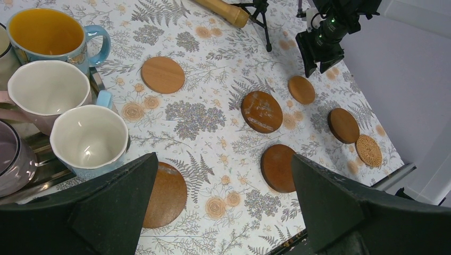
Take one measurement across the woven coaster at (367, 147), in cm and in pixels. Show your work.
Real size ≈ 9.7 cm
Edges: (359, 137), (378, 166)
Apparent size = √((378 − 359)² + (166 − 137)²) = 35 px
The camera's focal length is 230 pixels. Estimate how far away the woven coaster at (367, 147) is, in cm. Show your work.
Depth = focal length × real size / apparent size = 230 × 9.7 / 35 = 63.7 cm
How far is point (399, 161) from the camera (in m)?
0.701
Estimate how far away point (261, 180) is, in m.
0.484
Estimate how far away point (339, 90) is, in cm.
72.1
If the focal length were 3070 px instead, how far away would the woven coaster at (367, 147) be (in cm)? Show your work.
Depth = focal length × real size / apparent size = 3070 × 9.7 / 35 = 850.8 cm
